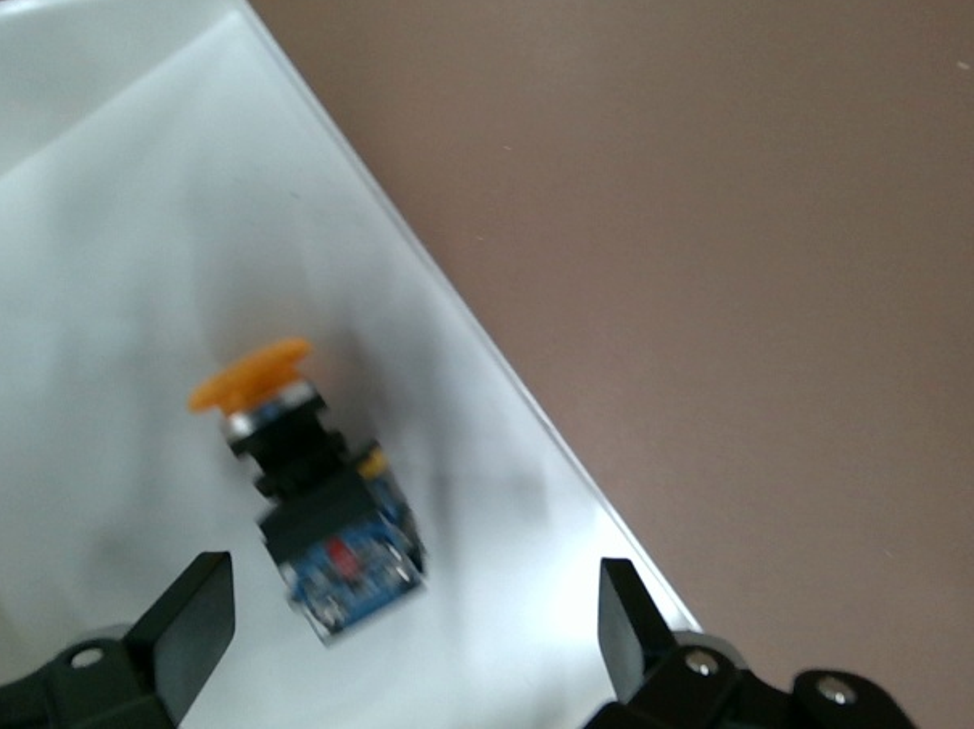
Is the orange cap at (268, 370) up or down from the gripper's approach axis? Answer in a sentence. Go up.
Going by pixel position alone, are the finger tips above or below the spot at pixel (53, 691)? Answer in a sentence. In the image, the finger tips are above the spot at pixel (53, 691).
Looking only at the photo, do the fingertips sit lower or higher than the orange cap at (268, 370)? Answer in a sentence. The fingertips are lower in the photo.
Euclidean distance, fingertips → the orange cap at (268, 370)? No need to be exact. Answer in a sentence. I'd put it at 0.07 metres.
